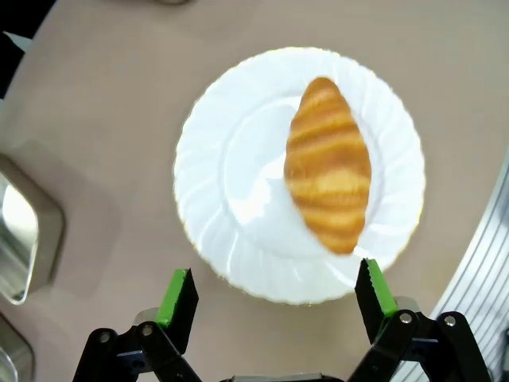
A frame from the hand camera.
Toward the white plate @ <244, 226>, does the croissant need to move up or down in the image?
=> down
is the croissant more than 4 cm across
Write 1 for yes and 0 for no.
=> 1
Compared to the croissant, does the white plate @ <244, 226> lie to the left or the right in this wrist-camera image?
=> left
